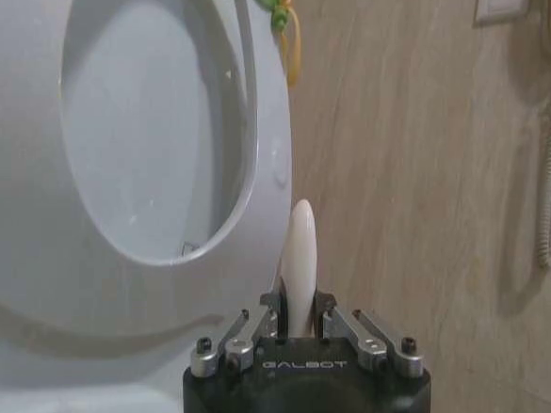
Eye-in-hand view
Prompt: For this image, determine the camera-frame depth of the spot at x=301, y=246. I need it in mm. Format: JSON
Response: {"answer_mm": 195}

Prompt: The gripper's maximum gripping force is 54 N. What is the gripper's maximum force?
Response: Its maximum gripping force is 54 N.

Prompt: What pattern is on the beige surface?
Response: faint wavy streaks

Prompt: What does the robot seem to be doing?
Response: It seems to be gripping a white piece at the edge of a toilet seat, perhaps to move the seat.

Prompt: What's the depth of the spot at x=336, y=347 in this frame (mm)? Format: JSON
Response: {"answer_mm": 142}

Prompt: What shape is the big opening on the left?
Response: It is a rounded oval.

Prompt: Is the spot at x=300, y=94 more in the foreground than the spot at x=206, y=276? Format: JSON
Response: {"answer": false}

